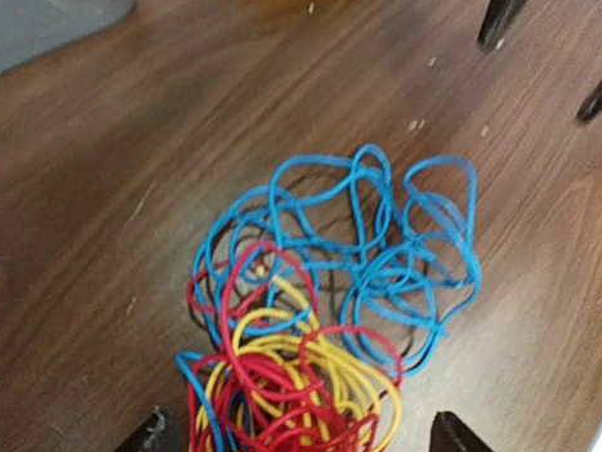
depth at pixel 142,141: 0.183 m
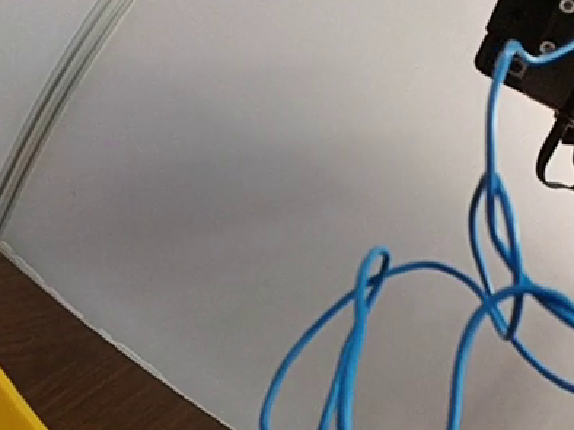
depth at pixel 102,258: 0.639 m
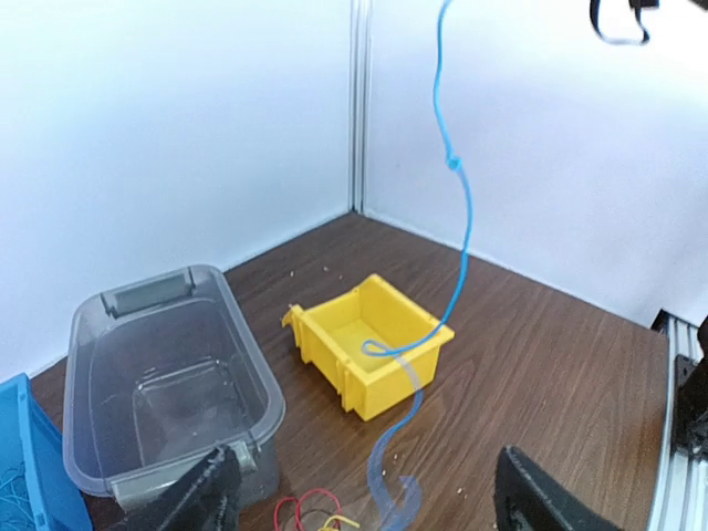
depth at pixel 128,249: 0.492 m
